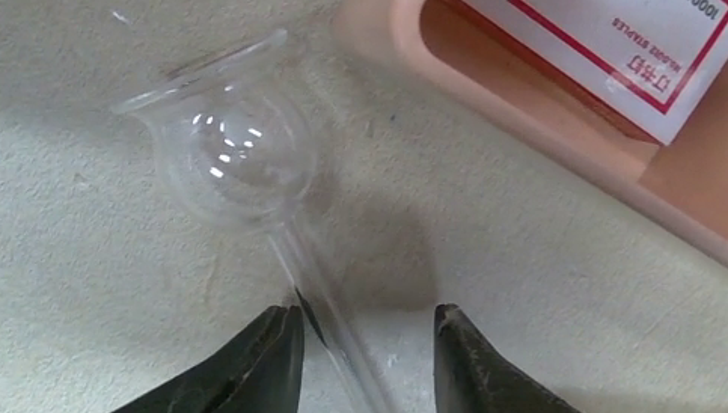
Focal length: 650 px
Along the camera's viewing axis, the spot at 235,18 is 136mm out.
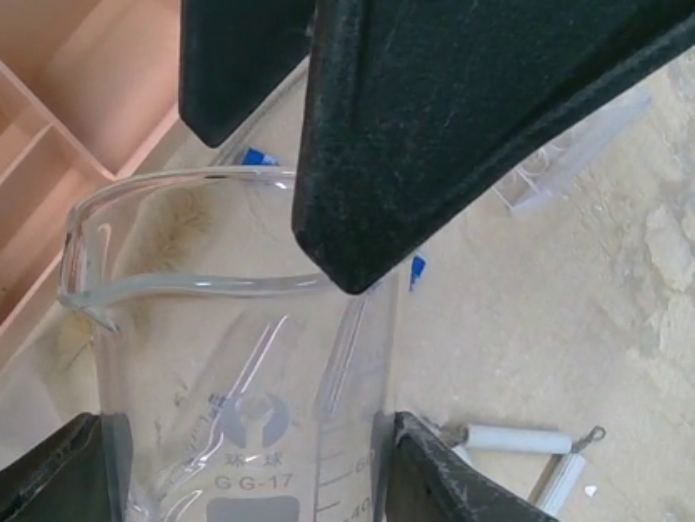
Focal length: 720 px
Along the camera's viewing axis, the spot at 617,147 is 385mm out.
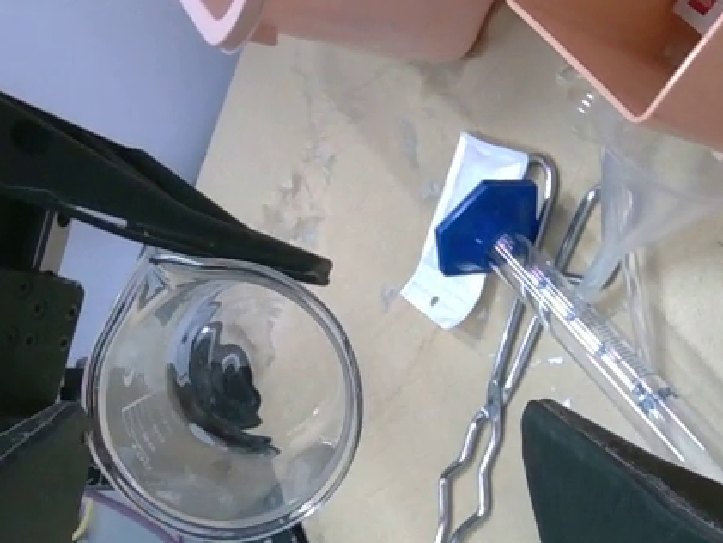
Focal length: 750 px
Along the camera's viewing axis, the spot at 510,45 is 398mm out.
